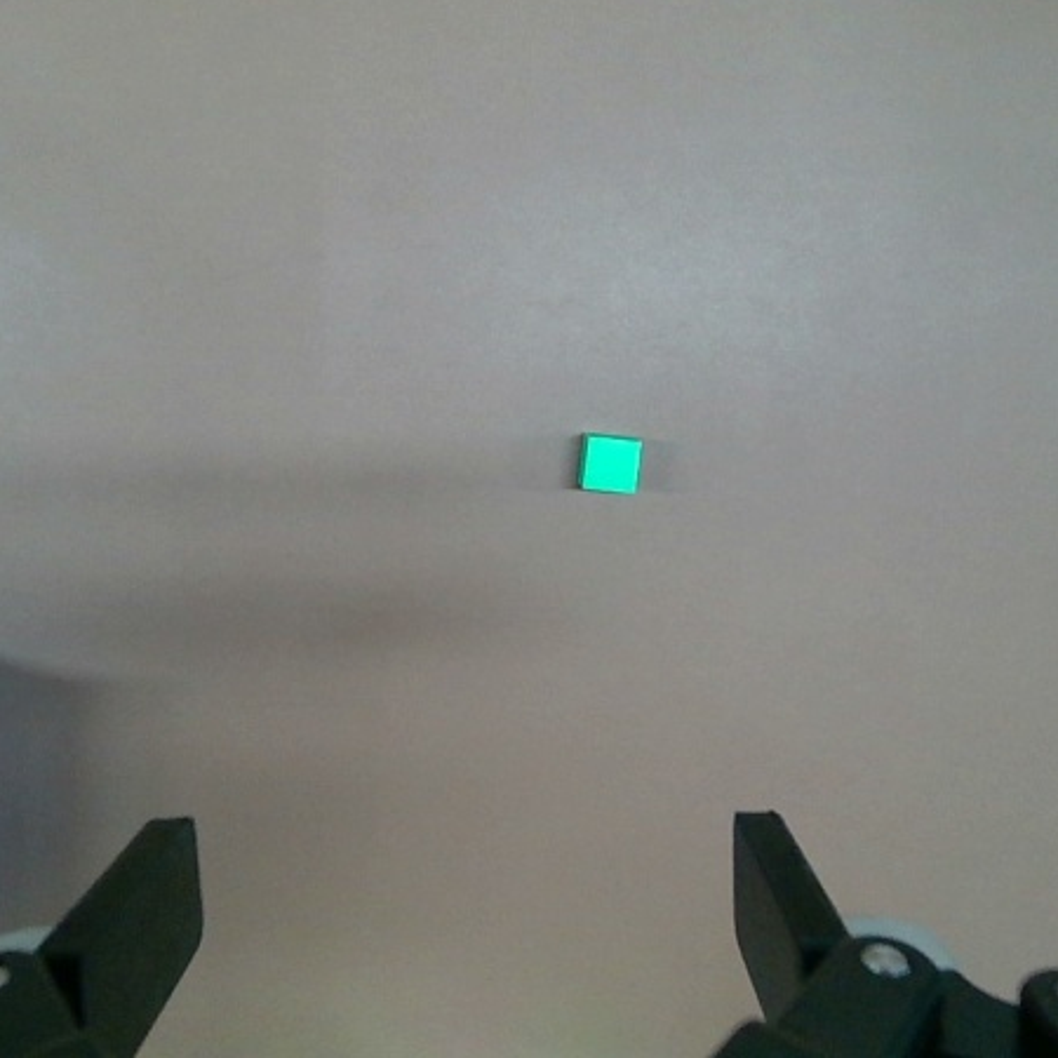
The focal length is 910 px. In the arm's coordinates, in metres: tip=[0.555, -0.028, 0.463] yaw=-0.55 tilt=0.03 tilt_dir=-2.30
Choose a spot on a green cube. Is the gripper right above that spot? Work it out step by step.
Green cube: at (607, 457)
Spot straight below the gripper: (508, 488)
Gap right in the picture ≈ 0.065 m
Gap up in the picture ≈ 0.024 m
Picture right, in the arm's axes = (cos(yaw), sin(yaw)) = (cos(-0.55), sin(-0.55)) = (0.853, -0.523)
Picture up, in the arm's axes = (-sin(yaw), cos(yaw)) = (0.523, 0.853)
Move = gap right × picture right + gap up × picture up = 0.065 × (0.853, -0.523) + 0.024 × (0.523, 0.853) = (0.068, -0.014) m
New position = tip + move = (0.555, -0.028) + (0.068, -0.014) = (0.623, -0.042) m
Distance to move = √(0.068² + (-0.014)²) = 0.069 m
Lined up (within 0.02 m)? 0.069 ≥ 0.02, so no
